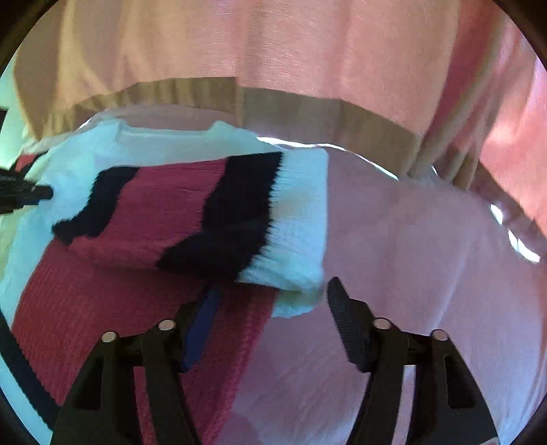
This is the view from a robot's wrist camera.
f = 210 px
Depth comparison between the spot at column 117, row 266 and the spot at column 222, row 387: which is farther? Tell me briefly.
The more distant is the spot at column 117, row 266.

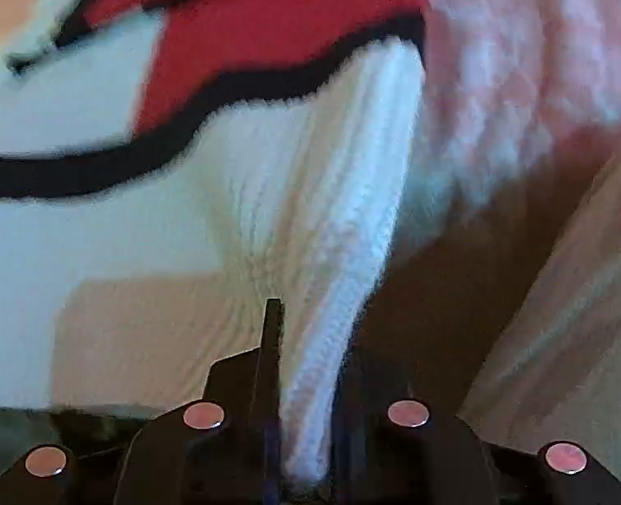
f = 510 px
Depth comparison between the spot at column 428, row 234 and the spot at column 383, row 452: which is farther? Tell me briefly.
The more distant is the spot at column 428, row 234.

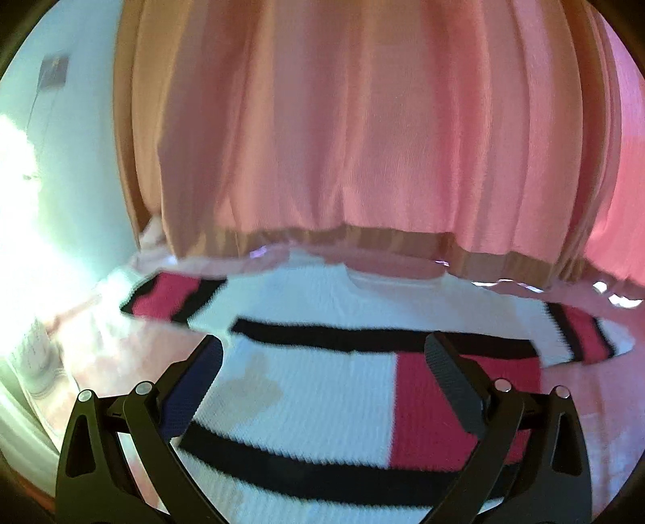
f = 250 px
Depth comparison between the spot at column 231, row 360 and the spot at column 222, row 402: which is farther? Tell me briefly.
The more distant is the spot at column 231, row 360.

